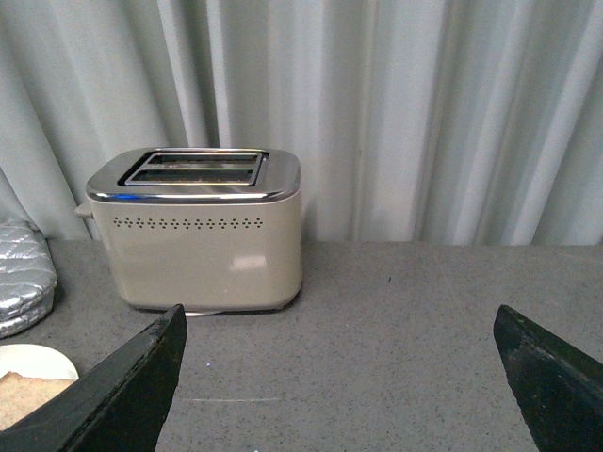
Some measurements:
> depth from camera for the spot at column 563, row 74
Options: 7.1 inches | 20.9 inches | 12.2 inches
20.9 inches
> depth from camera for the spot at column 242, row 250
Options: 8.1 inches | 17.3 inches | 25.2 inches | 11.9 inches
17.3 inches
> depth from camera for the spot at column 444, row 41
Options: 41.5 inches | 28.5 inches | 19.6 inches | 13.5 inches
19.6 inches
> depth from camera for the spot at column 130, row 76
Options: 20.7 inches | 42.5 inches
20.7 inches
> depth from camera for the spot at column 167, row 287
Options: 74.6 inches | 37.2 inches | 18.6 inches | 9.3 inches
18.6 inches
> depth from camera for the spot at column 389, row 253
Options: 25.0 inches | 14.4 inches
25.0 inches
